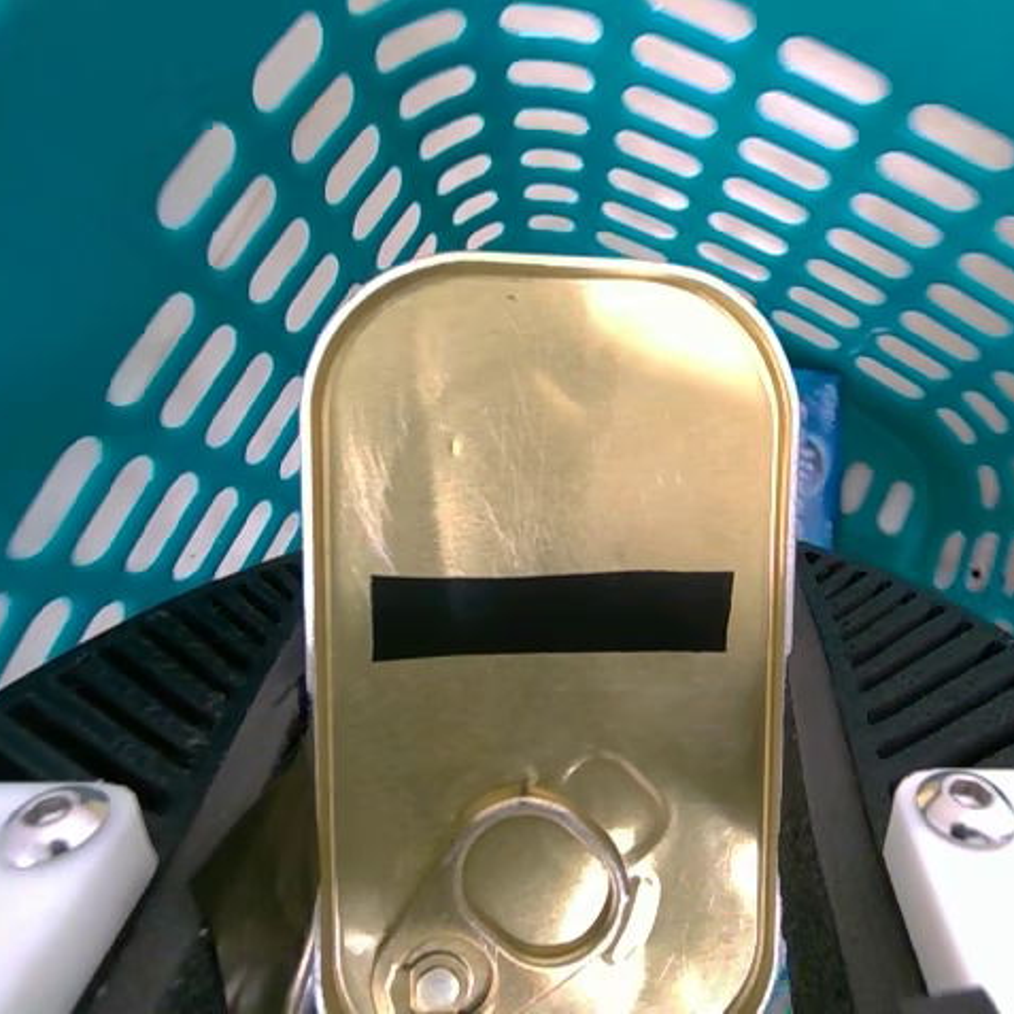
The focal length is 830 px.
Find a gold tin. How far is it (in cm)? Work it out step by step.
Position in the image: (551, 441)
Edge pixels: (308, 634), (784, 630)
Span in pixels = sqrt((784 - 308)^2 + (634 - 630)^2) = 476 px
Actual span ≈ 5.7 cm
Distance = focal length * actual span / span in pixels = 830 * 5.7 / 476 = 9.9 cm
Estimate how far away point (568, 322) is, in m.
0.099
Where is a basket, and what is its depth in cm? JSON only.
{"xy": [1010, 211], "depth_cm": 20.3}
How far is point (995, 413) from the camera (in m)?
0.272
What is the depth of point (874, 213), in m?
0.227
